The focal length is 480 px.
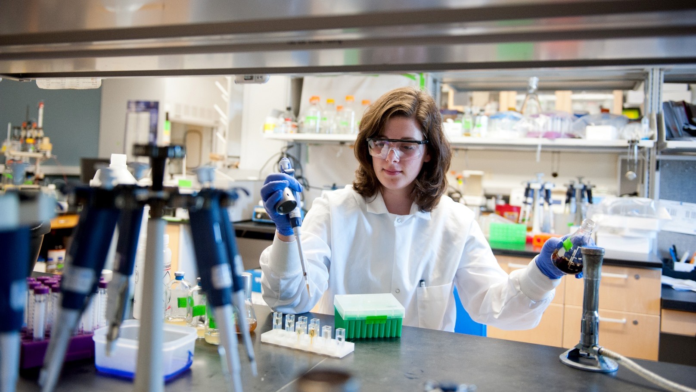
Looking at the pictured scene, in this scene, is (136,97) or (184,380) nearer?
(184,380)

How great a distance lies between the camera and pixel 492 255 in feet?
5.63

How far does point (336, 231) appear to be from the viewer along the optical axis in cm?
172

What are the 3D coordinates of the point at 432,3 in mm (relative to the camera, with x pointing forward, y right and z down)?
(583, 102, -232)

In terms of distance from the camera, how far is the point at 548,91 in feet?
11.6

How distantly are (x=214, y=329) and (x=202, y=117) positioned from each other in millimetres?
4949

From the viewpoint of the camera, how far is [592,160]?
11.1ft

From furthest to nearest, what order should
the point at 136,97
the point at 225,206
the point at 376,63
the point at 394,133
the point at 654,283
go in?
the point at 136,97
the point at 654,283
the point at 394,133
the point at 376,63
the point at 225,206

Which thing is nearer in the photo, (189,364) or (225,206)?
(225,206)

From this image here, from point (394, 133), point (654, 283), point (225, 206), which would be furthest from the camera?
point (654, 283)

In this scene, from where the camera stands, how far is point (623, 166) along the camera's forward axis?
3275mm

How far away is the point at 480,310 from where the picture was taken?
158 centimetres

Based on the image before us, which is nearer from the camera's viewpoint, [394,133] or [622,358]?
[622,358]

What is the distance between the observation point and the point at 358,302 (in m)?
1.25

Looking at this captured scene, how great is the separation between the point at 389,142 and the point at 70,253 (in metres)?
1.13

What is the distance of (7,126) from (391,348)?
473 centimetres

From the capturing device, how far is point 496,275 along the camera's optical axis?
159cm

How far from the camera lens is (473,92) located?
3955mm

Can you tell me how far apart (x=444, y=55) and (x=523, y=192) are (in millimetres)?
2826

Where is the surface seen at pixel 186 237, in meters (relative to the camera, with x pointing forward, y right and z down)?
(3.34, -1.12, 0.29)

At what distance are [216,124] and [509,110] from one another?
3877mm

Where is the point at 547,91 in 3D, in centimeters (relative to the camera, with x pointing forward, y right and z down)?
(352, 146, -76)

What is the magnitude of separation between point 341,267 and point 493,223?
1702mm
